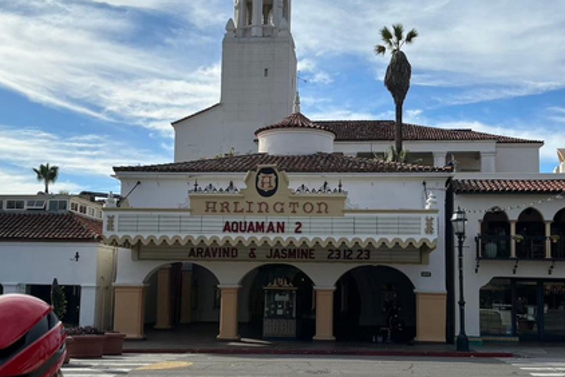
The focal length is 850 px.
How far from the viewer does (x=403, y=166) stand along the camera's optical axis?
3214cm

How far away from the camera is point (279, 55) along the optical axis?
4930cm

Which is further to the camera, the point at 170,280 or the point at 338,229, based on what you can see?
the point at 170,280

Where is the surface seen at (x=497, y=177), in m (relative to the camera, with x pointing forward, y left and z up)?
(33.13, -8.38, 0.45)

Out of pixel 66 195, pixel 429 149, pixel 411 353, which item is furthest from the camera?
pixel 429 149

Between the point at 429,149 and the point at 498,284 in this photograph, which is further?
the point at 429,149

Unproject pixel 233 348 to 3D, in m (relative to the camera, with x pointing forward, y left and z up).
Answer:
(28.14, 1.61, -5.27)

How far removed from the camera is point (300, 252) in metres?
30.8

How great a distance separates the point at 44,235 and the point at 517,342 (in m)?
18.5

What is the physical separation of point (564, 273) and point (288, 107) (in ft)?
74.6

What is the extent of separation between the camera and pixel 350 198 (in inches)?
1274

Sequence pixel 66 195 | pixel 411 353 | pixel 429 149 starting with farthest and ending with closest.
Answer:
pixel 429 149
pixel 66 195
pixel 411 353

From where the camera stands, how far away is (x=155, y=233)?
100 ft

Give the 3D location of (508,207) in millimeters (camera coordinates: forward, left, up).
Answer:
(31401, -8327, -714)

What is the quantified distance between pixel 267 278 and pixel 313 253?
23.7 feet

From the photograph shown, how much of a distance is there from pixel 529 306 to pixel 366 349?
7900 mm

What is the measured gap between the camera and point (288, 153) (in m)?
36.8

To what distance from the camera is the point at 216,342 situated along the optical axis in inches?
1173

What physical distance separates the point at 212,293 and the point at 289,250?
32.6 feet

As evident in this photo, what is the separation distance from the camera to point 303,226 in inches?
1175

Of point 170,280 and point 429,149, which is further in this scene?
point 429,149

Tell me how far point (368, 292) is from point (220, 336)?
27.2 ft

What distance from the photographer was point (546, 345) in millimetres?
30247
